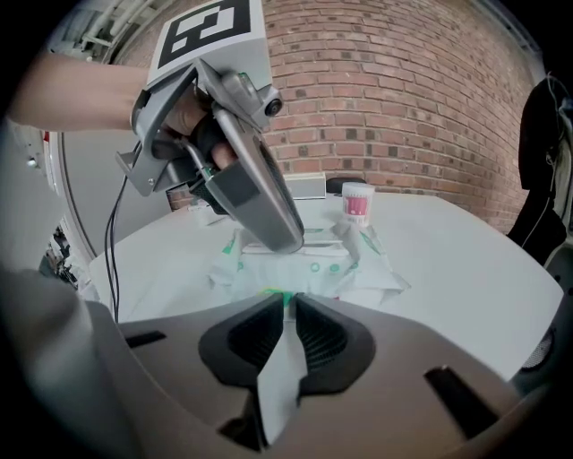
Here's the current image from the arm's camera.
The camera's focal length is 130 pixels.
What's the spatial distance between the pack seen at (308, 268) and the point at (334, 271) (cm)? I get 2.1cm.
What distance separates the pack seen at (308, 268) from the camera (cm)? It's roughly 10.8cm from the lens.
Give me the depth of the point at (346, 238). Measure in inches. 5.6in, roughly.
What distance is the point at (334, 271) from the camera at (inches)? About 4.0in.
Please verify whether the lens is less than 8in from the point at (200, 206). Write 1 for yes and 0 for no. 0
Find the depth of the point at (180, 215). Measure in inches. It's roughly 18.1in from the lens.
